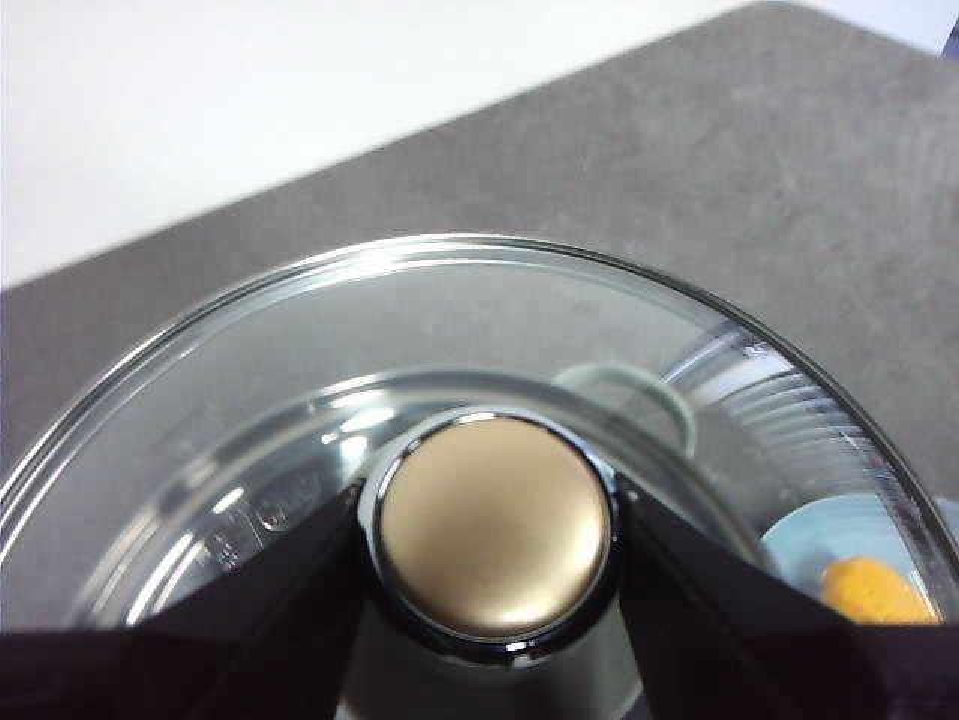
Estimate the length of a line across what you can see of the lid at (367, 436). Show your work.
True span ≈ 19.1 cm
Edge pixels: (44, 436), (880, 436)
Apparent span = 880 - 44 = 836 px
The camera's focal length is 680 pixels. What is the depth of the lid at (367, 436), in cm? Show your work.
Depth = focal length × true span / apparent span = 680 × 19.1 / 836 = 15.5 cm
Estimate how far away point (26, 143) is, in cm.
47.9
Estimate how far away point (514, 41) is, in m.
0.69
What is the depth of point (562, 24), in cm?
71.7
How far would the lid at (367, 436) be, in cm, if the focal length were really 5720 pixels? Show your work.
Depth = focal length × true span / apparent span = 5720 × 19.1 / 836 = 130.7 cm
